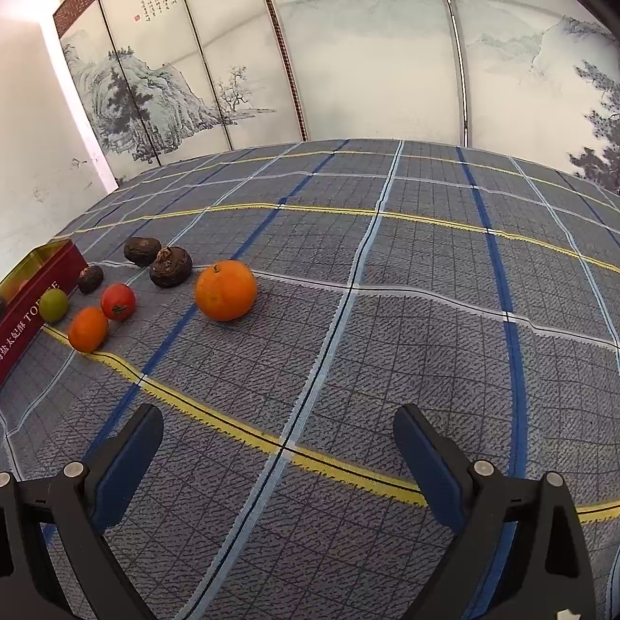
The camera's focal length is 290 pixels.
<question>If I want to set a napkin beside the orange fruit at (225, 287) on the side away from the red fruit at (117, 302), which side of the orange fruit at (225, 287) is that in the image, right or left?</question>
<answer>right</answer>
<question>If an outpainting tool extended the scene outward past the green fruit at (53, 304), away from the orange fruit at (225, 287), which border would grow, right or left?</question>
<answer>left</answer>
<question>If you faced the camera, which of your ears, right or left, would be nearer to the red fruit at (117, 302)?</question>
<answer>right</answer>
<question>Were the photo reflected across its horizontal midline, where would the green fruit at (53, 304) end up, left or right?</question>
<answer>left</answer>
